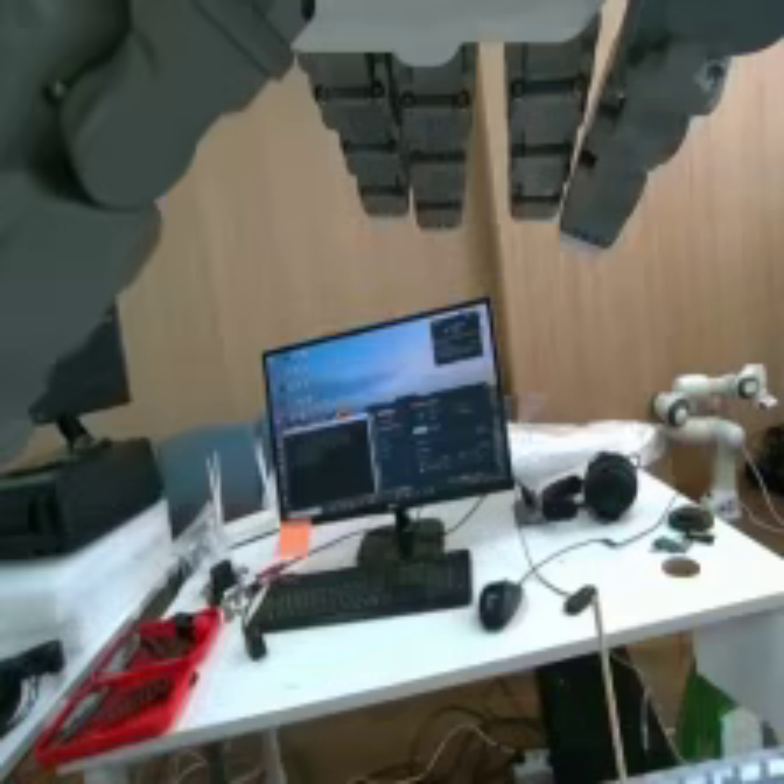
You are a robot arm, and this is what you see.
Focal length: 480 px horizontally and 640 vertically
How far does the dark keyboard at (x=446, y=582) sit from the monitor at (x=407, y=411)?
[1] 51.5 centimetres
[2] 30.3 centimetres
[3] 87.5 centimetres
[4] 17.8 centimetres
[2]
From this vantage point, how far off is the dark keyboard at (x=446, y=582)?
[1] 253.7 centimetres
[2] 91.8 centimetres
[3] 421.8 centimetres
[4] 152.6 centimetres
[2]
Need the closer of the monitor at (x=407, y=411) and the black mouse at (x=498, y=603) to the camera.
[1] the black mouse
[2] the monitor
[1]
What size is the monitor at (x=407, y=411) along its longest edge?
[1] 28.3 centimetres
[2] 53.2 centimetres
[2]
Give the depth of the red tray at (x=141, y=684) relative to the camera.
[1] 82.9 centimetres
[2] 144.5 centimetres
[1]
